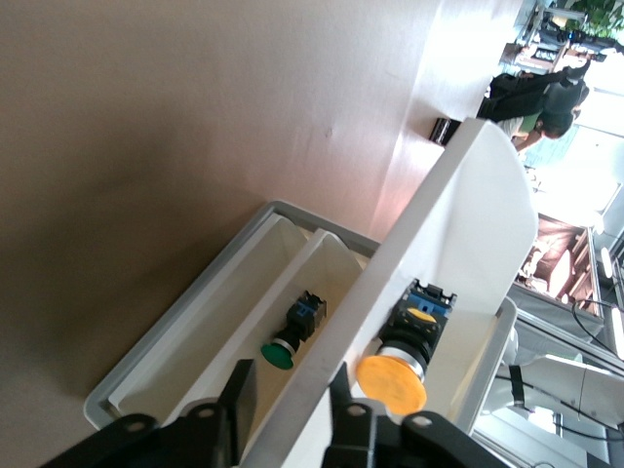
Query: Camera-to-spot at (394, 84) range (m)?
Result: 0.624
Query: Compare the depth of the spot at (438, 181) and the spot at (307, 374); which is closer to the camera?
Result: spot at (307, 374)
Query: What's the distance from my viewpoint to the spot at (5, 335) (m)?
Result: 0.250
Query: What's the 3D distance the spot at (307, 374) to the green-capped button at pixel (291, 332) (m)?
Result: 0.274
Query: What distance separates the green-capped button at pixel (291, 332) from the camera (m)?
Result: 0.408
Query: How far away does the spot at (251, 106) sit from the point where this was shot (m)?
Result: 0.357
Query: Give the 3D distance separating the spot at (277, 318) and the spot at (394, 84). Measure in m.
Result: 0.442
